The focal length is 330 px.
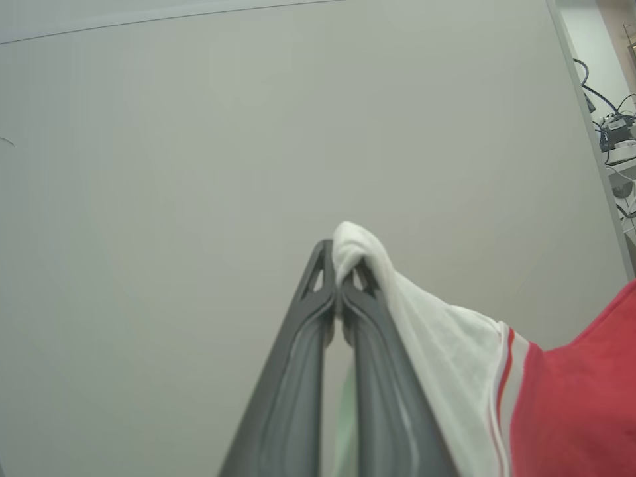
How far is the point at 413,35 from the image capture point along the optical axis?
0.521m

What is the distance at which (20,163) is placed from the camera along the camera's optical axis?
0.442m

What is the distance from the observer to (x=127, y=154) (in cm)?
44.5

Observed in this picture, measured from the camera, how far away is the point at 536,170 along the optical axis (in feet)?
1.822

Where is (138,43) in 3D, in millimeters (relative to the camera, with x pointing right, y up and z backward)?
(-261, 285, -454)

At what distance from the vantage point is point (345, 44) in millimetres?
502

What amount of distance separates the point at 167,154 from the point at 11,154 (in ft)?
0.736

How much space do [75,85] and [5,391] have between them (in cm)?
43.7

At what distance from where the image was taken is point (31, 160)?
443mm

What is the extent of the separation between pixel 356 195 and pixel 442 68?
0.268m

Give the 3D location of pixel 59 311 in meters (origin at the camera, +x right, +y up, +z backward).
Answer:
(-0.358, -0.102, -0.445)

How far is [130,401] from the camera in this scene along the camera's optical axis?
0.454 meters

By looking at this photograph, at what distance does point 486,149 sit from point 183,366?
23.27 inches

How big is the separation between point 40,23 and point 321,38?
422mm

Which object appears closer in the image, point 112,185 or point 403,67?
point 112,185

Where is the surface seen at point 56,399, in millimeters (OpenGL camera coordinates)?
(-361, -224, -442)

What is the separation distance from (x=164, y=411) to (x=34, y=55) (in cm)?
54.9

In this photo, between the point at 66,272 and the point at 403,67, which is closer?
the point at 66,272

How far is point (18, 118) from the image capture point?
443mm

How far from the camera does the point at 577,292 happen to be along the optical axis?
57.3 centimetres

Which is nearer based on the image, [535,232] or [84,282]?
[84,282]
